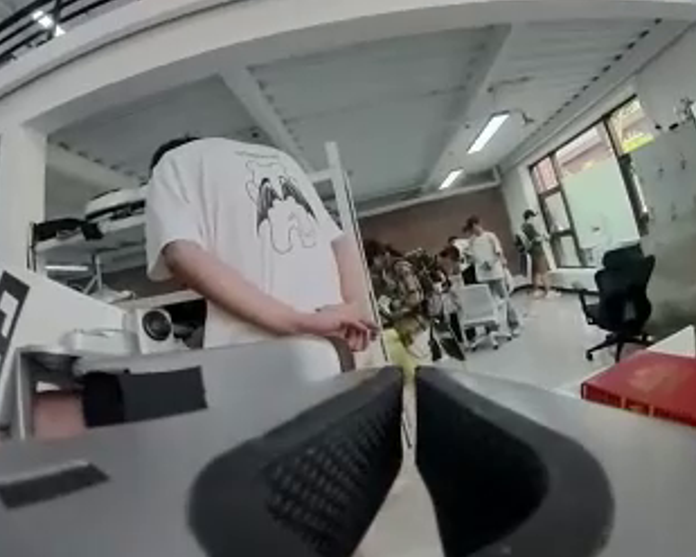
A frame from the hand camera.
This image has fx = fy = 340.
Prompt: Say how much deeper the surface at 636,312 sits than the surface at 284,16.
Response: 0.61 meters farther.

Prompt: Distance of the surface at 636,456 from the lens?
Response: Roughly 0.05 meters from the viewpoint.

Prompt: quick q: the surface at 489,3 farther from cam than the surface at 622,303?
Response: No.

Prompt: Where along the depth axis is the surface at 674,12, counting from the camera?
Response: Its depth is about 1.10 meters.

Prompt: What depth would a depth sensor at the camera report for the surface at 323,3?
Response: Somewhere near 1.34 meters.

